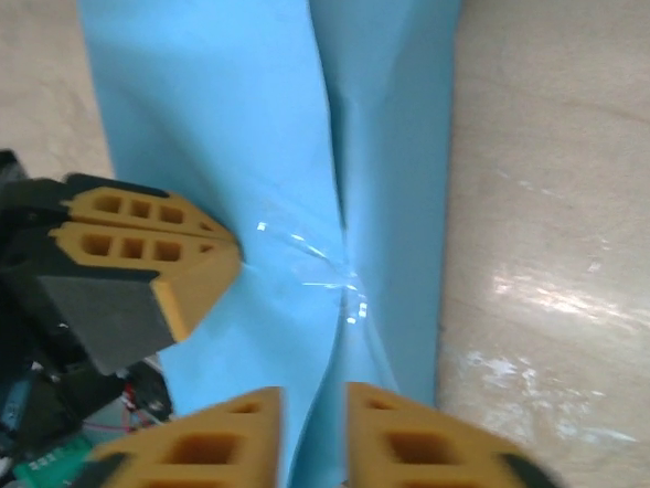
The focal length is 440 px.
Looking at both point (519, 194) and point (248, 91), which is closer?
point (248, 91)

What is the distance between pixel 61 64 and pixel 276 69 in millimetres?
328

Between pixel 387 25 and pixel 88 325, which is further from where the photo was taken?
pixel 88 325

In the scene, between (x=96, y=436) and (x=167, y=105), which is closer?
(x=167, y=105)

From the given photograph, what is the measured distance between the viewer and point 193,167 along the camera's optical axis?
17.2cm

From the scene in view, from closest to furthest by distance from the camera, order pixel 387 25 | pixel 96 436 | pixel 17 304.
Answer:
1. pixel 387 25
2. pixel 17 304
3. pixel 96 436

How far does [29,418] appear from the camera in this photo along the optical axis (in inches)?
16.42

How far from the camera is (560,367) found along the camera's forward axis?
0.185 metres

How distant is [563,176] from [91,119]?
35.8 centimetres

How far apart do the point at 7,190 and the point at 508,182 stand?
18.7cm

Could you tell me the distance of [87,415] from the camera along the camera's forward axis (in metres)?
0.467

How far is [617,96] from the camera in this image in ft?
0.461

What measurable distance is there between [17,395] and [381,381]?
0.133m

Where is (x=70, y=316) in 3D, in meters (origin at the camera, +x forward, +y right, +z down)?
(0.143, -0.086, 0.024)

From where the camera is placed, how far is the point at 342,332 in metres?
0.151

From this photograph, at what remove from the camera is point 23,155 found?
49.5 centimetres

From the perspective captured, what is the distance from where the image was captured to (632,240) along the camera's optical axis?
0.152 meters

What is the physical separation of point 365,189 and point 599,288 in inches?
4.02

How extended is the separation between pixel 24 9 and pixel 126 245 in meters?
0.348

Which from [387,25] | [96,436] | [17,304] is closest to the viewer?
[387,25]

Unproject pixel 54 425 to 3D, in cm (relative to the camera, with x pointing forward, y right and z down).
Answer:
(43.3, -27.7, 18.6)

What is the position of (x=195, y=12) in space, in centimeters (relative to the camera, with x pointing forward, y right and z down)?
(13.5, -4.1, -7.3)

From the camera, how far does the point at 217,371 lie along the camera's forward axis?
198 mm
